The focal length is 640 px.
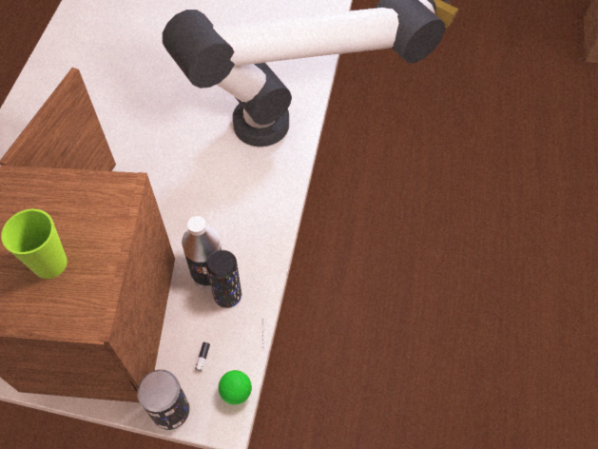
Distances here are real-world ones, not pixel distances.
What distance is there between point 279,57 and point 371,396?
1.216 metres

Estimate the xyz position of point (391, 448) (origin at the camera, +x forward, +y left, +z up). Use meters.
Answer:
(1.911, -0.272, -0.663)

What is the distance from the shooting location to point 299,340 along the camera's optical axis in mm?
2081

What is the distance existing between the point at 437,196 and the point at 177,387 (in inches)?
63.26

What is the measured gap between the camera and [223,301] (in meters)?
1.141

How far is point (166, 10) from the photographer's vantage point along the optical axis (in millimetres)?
1585

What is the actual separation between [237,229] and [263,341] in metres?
0.241

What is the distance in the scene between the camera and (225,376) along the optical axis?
1.054 meters

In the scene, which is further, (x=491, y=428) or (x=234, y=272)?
(x=491, y=428)

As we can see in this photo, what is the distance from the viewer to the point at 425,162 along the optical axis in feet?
8.060

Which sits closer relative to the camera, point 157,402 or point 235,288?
point 157,402

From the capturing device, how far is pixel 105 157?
1.280 m

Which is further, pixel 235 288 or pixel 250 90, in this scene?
pixel 250 90

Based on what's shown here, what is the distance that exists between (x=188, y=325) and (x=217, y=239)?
180 millimetres

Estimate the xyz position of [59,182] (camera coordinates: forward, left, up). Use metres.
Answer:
(0.970, 0.372, 0.066)

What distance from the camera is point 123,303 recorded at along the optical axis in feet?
2.930

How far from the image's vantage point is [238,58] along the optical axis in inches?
43.77
